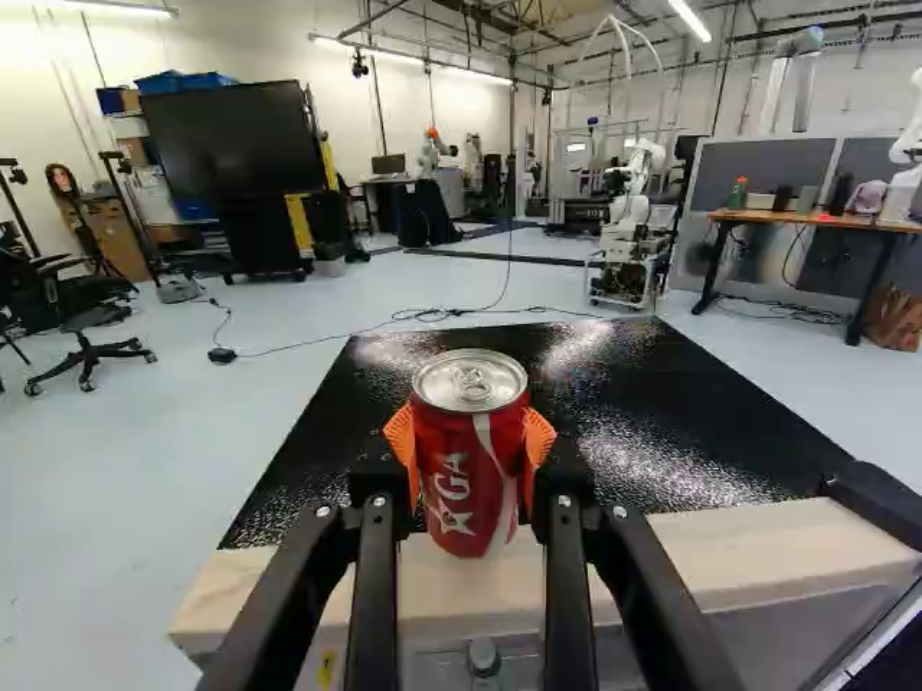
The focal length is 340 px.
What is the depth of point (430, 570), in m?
0.204
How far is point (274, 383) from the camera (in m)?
1.956
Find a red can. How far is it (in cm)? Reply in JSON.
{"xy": [468, 402], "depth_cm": 15.4}
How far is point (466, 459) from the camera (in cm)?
15.7
